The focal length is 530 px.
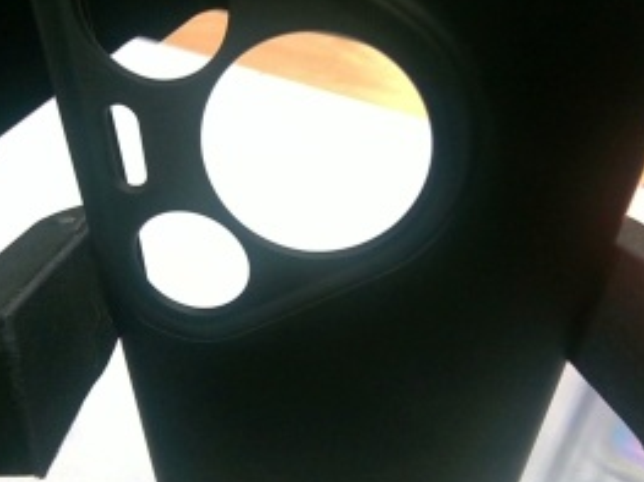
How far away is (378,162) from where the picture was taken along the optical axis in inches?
15.73

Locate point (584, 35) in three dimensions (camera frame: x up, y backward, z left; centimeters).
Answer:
(2.4, -6.3, -3.0)

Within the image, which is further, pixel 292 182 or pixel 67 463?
pixel 292 182

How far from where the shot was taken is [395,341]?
82mm

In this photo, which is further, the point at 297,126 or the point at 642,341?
the point at 297,126

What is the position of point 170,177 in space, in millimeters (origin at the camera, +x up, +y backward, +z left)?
(9, -72, 21)

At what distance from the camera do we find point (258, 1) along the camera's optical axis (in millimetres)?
61

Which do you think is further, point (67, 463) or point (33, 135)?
point (33, 135)

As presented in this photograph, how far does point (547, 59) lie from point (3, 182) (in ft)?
1.71

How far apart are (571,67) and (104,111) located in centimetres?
5.8

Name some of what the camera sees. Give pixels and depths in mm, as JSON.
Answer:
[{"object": "case", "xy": [361, 390], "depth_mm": 86}]

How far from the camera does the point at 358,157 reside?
15.99 inches

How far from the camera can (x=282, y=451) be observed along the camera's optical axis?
0.09 metres

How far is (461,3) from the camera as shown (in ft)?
0.20

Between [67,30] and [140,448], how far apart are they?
0.912 ft

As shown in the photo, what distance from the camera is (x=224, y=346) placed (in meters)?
0.08

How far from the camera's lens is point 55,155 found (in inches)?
18.96

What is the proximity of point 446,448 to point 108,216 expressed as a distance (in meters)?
0.07
